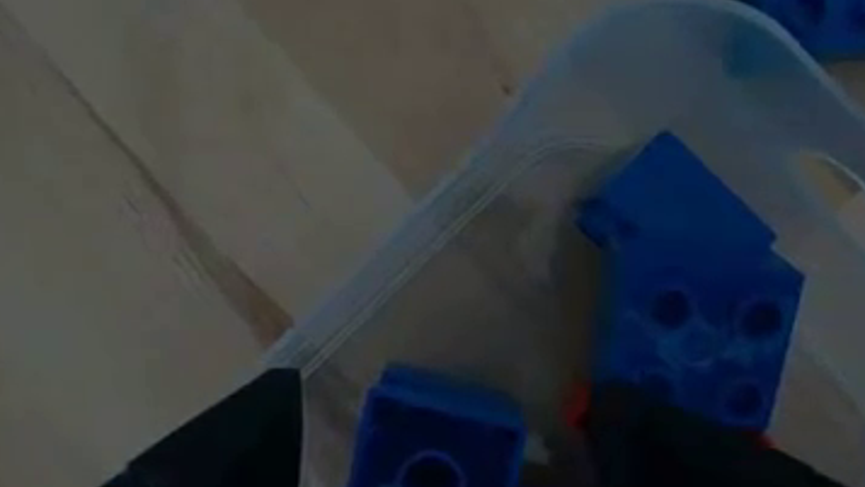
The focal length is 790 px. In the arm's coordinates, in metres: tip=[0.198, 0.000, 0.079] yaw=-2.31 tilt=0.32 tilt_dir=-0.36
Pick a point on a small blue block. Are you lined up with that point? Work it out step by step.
Small blue block: pixel (439, 430)
Spot straight below the gripper: (465, 317)
Error right in the picture ≈ -0.004 m
Error up in the picture ≈ -0.017 m
Picture right, in the arm's axes = (cos(yaw), sin(yaw)) = (cos(-2.31), sin(-2.31)) = (-0.674, -0.739)
Picture up, in the arm's axes = (-sin(yaw), cos(yaw)) = (0.739, -0.674)
Move = error right * picture right + error up * picture up = -0.004 * (-0.674, -0.739) + (-0.017) * (0.739, -0.674) = (-0.010, 0.014) m
Goal = tip + move = (0.198, 0.000) + (-0.010, 0.014) = (0.188, 0.014) m
Distance to move = sqrt((-0.010)^2 + 0.014^2) = 0.017 m
Lined up (within 0.02 m)? 0.017 < 0.02, so yes
